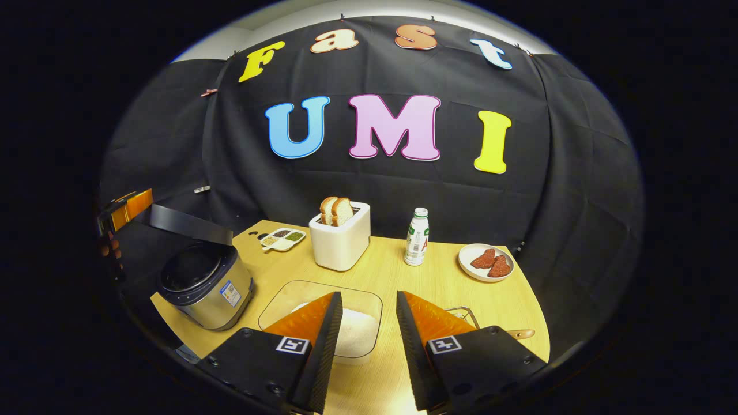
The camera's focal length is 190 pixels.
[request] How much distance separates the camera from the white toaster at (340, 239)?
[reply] 48.6 centimeters.
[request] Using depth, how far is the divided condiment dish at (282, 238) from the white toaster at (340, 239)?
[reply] 32.5 centimeters.
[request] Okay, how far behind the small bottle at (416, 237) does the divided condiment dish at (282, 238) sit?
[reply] 13.4 centimeters.
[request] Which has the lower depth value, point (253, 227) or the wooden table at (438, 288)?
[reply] The wooden table at (438, 288).
